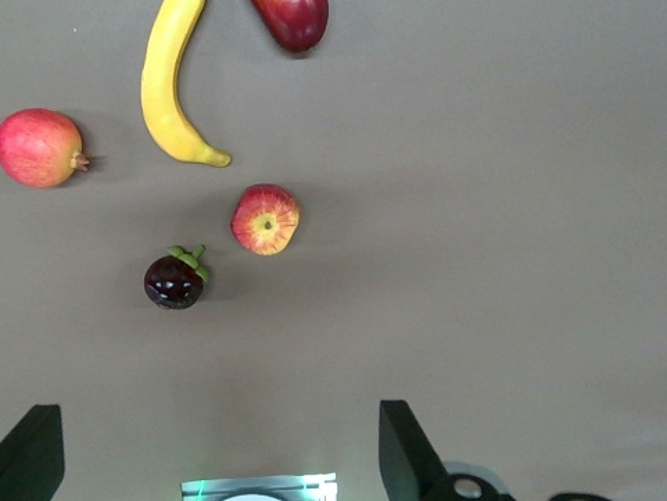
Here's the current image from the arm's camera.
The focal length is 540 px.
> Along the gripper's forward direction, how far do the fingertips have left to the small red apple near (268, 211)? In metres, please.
0.358 m in the pointing direction.
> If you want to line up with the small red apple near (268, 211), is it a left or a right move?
right
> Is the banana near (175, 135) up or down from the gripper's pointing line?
The gripper should go up.
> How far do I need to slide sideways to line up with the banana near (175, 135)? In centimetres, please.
7.2 cm to the left, approximately.
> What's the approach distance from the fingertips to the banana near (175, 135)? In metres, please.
About 0.375 m.
